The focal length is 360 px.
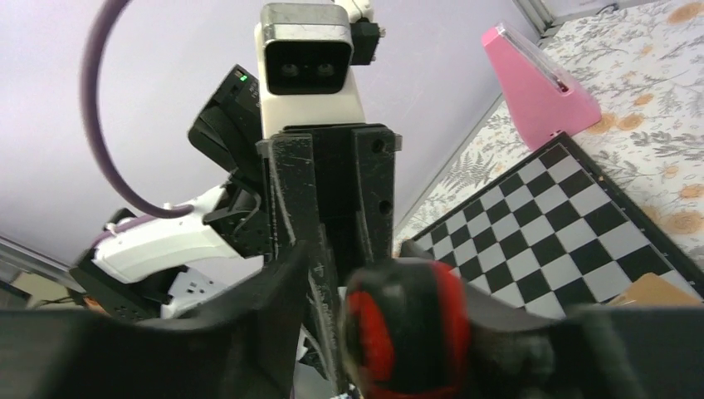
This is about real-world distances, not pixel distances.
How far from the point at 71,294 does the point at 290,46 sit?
74.2cm

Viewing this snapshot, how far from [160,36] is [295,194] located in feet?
2.026

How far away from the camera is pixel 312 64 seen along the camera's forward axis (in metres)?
0.177

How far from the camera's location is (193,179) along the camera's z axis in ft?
2.338

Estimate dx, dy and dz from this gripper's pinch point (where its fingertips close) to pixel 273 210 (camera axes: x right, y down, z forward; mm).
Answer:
(-44, -14, 48)

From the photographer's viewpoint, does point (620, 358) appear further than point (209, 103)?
No

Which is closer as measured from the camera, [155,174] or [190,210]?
[190,210]

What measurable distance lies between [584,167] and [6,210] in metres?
0.948

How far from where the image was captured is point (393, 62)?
0.758m

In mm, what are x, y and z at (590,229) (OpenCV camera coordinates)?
(277, 30, 419)

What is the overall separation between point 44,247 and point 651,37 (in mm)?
1100

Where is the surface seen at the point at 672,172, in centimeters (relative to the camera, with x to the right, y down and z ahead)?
(36.2, -3.6, 40.6)

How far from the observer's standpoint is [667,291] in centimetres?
24.7

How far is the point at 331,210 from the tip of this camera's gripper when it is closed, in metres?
0.058

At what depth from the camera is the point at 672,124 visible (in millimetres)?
438

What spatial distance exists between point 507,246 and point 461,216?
0.120 meters

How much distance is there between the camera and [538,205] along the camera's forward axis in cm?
49.6

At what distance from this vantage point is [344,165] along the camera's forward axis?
200mm

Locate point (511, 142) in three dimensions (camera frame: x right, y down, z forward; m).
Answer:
(0.283, -0.110, 0.647)

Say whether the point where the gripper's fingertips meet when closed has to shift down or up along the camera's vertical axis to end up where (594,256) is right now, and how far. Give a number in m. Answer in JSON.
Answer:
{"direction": "down", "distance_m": 0.041}

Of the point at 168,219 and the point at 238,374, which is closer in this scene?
the point at 238,374

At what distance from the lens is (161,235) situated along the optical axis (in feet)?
1.182

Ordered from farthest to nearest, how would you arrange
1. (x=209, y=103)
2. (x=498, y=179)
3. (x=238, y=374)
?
(x=498, y=179)
(x=209, y=103)
(x=238, y=374)

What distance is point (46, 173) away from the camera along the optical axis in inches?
25.14

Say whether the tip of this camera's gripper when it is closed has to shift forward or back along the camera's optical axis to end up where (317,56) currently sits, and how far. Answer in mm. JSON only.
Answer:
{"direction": "forward", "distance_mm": 22}

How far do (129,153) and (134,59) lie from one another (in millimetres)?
168

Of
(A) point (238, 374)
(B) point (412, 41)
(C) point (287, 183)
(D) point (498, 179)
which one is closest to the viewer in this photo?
(A) point (238, 374)
